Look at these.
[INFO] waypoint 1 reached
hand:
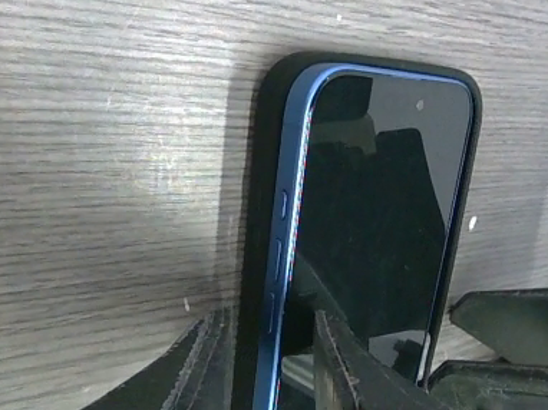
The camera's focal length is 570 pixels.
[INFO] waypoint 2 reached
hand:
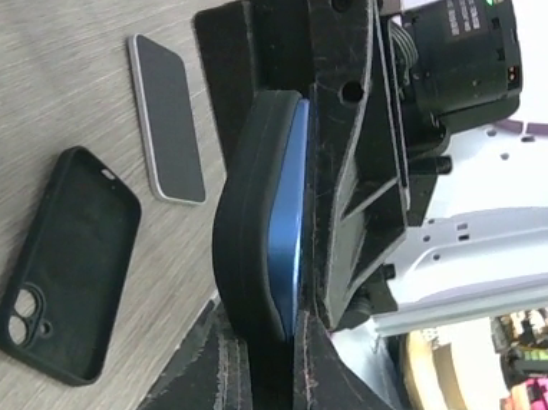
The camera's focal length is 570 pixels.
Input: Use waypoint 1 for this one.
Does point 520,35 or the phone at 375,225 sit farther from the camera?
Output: point 520,35
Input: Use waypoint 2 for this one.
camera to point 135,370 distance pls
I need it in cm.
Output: 38.4
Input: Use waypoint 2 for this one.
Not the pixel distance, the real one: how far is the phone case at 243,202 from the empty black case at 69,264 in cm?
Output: 26.9
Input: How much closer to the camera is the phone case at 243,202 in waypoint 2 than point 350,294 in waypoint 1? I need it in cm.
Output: 3.7
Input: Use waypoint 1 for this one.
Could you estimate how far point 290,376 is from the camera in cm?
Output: 15.0
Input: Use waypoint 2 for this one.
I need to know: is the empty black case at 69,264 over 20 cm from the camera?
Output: Yep.
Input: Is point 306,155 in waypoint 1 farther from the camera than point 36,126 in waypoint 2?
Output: Nope.
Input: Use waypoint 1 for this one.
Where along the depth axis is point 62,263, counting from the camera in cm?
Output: 12.7
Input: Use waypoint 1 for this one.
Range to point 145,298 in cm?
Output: 14.0
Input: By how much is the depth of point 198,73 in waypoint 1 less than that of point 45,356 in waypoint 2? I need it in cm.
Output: 18.5
